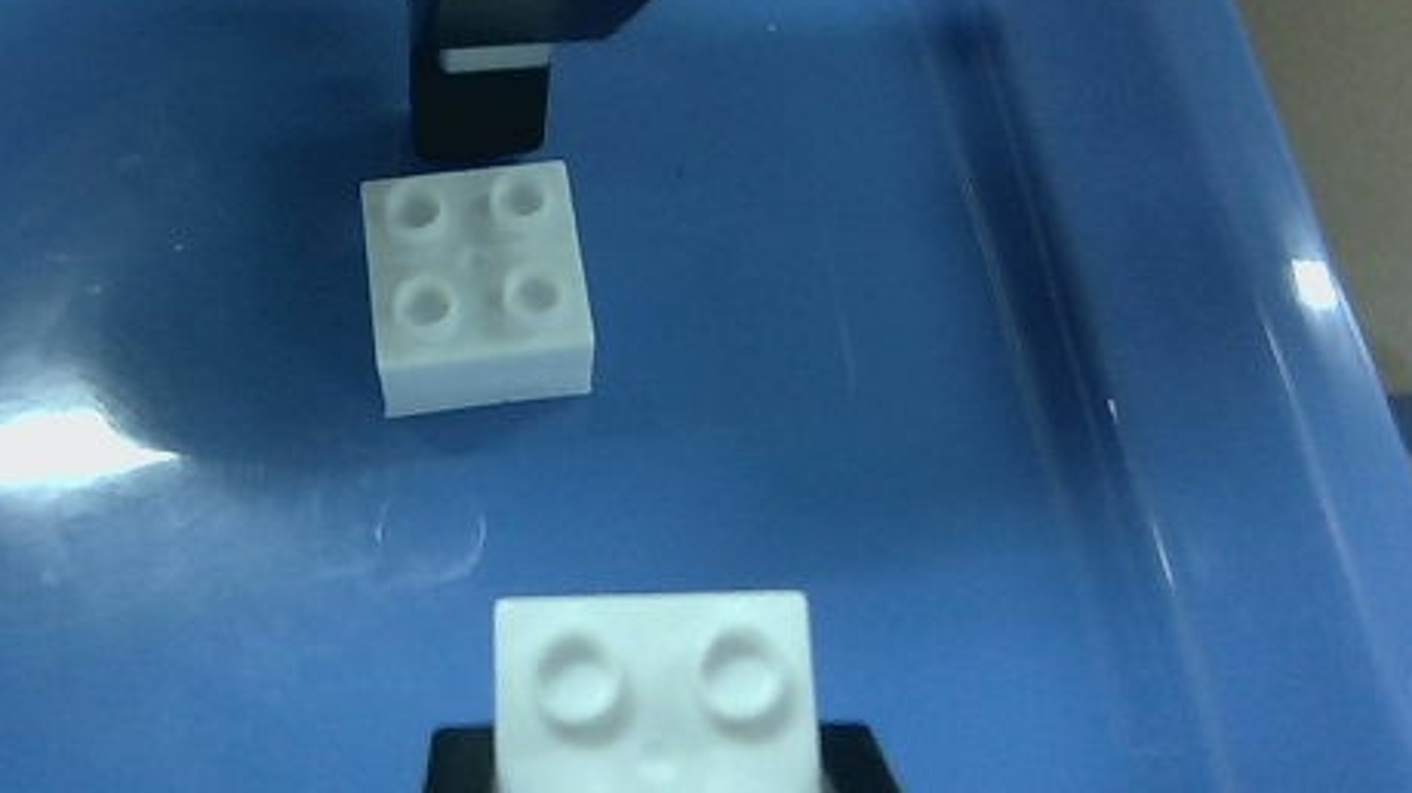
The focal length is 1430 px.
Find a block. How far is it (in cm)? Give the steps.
Pixel: (656, 714)
Opposite edges: (501, 769), (818, 759)
Size in pixels = √((818 − 501)² + (769 − 759)²) = 317 px
Physical size ≈ 3.0 cm
Depth = focal length × physical size / size in pixels = 1430 × 3.0 / 317 = 13.5 cm
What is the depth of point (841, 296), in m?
0.236
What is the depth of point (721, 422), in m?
0.225
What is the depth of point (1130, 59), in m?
0.230
